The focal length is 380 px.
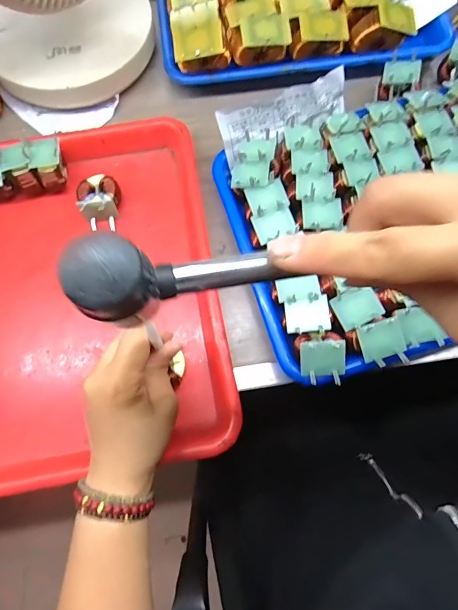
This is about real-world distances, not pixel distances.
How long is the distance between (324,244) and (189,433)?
23.5cm

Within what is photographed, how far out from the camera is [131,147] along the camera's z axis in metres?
0.40

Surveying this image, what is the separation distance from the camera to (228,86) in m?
0.43

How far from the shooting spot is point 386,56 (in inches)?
15.59

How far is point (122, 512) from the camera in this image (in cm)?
24.5

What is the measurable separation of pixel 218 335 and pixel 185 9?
345 millimetres

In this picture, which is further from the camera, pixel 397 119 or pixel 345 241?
pixel 397 119

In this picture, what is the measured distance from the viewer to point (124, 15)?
40.6 centimetres

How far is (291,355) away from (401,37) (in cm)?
36.8

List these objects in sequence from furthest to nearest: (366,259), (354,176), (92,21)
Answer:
(92,21) > (354,176) > (366,259)

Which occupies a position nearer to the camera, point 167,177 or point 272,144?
point 272,144

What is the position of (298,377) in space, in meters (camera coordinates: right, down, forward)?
(0.058, 0.059, 0.314)

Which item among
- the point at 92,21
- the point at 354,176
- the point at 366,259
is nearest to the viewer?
the point at 366,259

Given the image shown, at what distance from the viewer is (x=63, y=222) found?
0.38 m

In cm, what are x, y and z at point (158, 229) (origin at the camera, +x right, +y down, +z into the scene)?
(-7.3, -7.8, 38.3)

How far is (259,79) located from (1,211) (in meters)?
0.32

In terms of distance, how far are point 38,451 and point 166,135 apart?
331 millimetres

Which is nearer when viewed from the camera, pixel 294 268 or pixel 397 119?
pixel 294 268

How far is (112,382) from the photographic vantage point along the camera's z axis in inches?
9.38

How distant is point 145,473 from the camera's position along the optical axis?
253 mm

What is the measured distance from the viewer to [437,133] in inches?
14.18

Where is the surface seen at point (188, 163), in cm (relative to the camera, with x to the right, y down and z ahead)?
(-4.2, -14.7, 38.1)

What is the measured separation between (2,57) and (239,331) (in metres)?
0.38
